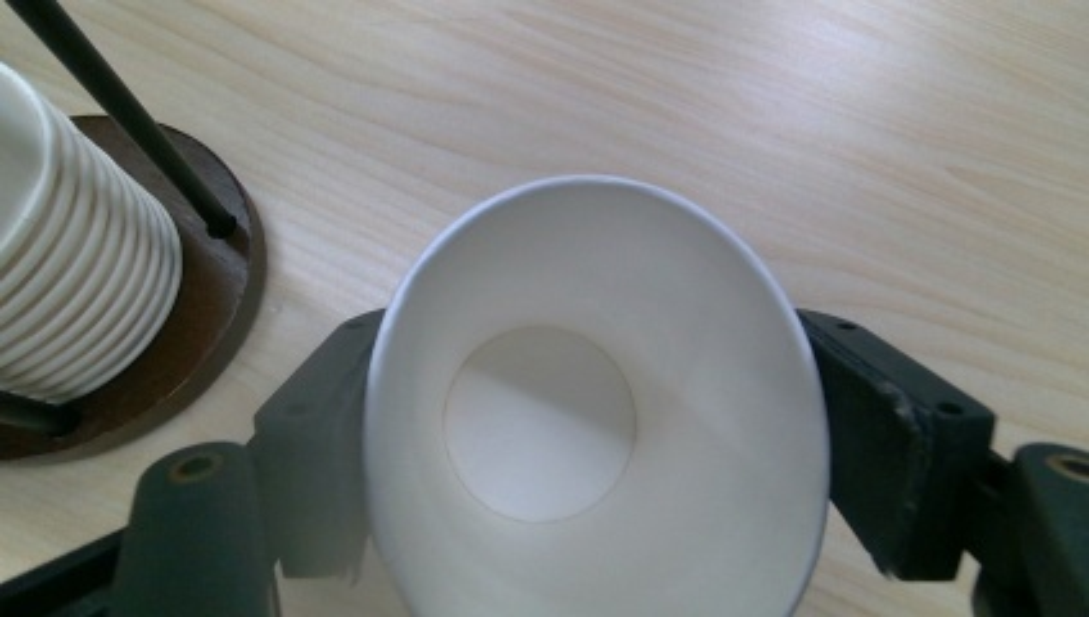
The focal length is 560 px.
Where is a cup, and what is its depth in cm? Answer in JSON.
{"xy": [604, 425], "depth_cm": 14.7}
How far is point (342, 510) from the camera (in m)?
0.067
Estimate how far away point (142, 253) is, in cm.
14.0
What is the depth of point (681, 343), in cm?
10.9
